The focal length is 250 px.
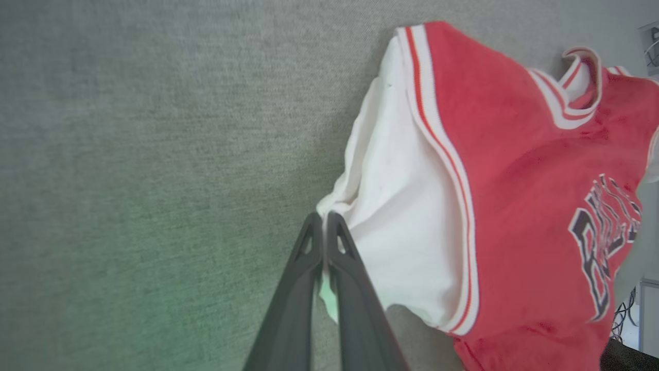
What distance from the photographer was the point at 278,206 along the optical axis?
0.12 meters

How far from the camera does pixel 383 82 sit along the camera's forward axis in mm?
125

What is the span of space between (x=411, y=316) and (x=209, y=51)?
175 mm

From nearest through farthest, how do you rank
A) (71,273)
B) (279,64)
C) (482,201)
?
1. (71,273)
2. (279,64)
3. (482,201)

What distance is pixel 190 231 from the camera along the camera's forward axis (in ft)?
0.35

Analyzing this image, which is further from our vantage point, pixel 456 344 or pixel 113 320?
pixel 456 344

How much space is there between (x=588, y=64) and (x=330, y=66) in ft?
0.81

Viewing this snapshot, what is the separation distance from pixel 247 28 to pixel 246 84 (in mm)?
28

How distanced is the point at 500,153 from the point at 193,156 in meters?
0.18

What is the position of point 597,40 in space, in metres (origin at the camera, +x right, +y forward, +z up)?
(0.328, 0.282, 0.167)

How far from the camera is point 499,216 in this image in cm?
15.7

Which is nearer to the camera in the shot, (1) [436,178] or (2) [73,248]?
(2) [73,248]

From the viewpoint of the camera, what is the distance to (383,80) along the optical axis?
0.13 metres

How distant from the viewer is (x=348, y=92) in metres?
0.14

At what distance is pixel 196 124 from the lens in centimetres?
11.1

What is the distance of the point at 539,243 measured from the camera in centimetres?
16.7

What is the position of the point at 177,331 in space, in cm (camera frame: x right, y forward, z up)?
(-6.4, 10.5, -6.5)

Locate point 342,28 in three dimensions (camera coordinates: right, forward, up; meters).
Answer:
(0.008, 0.140, 0.084)

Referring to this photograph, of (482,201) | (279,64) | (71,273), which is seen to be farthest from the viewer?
(482,201)

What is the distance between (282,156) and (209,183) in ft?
0.12

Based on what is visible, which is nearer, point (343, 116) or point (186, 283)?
point (186, 283)

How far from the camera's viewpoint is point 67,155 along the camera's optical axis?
0.307 ft

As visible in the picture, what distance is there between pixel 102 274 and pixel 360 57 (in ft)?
0.52
